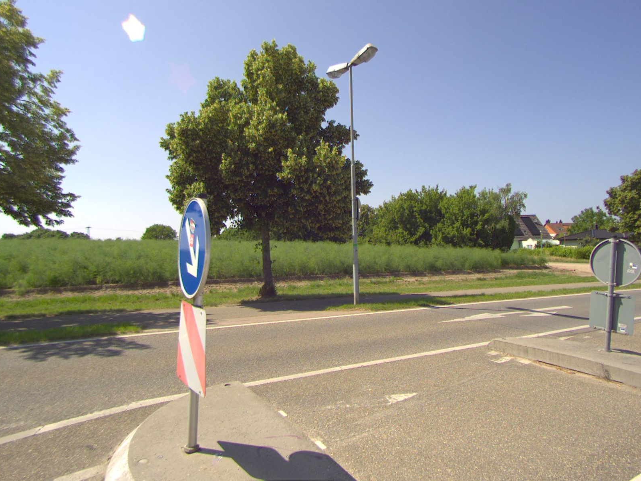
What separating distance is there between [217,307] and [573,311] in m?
8.96

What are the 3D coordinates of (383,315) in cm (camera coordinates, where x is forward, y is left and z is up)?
(837, -133, -151)

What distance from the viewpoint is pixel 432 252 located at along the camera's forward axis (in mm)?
29066

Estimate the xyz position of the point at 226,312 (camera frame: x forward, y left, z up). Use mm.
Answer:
(9959, 2394, -1767)

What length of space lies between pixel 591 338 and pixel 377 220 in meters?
74.4

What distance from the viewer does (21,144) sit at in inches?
322

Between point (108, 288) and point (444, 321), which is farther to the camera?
point (108, 288)

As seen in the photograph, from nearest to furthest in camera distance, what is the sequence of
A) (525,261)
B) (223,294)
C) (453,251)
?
(223,294) → (453,251) → (525,261)

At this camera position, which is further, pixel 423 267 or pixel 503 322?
pixel 423 267

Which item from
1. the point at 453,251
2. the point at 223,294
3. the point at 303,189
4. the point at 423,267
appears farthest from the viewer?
the point at 453,251

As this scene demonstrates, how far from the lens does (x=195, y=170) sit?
12104 mm

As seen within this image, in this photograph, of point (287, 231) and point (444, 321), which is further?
point (287, 231)

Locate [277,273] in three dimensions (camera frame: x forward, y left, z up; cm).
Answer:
(2074, 232, -166)

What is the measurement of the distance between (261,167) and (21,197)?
645 centimetres

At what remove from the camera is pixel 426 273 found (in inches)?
988

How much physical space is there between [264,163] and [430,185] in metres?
71.1

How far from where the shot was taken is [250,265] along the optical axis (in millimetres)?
19970

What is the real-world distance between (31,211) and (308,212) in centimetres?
729

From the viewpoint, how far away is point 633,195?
3905 centimetres

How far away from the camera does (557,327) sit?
7.53 metres

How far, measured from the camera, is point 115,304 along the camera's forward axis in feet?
39.4

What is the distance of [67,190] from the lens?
10296mm

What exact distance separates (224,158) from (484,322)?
26.3 feet
